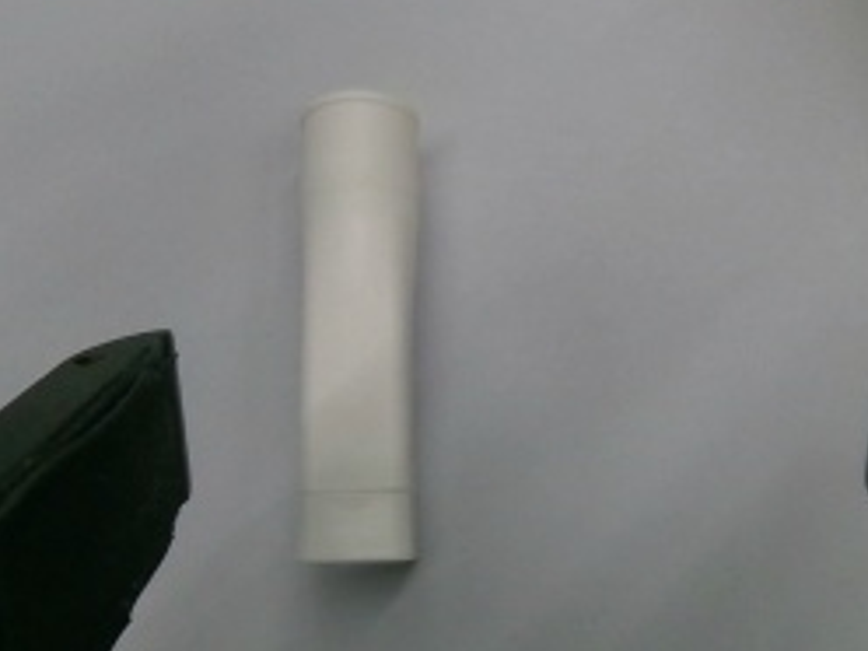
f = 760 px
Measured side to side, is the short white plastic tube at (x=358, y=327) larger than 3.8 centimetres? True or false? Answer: false
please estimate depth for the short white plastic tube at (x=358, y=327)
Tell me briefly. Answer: Maybe 13.8 centimetres.
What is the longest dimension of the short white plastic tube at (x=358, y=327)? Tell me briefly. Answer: I'd put the short white plastic tube at (x=358, y=327) at 8.7 centimetres.
